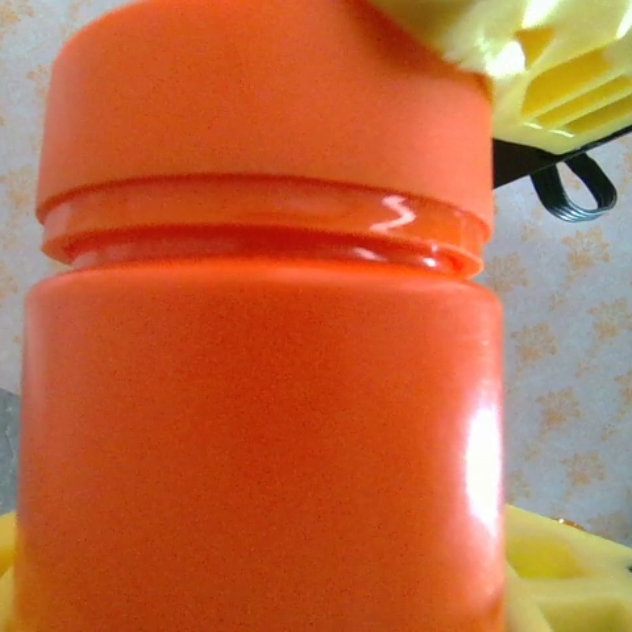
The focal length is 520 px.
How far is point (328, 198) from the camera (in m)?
0.05
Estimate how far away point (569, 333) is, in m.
0.62
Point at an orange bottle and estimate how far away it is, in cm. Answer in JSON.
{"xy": [262, 431], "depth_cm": 4.8}
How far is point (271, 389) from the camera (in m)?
0.05
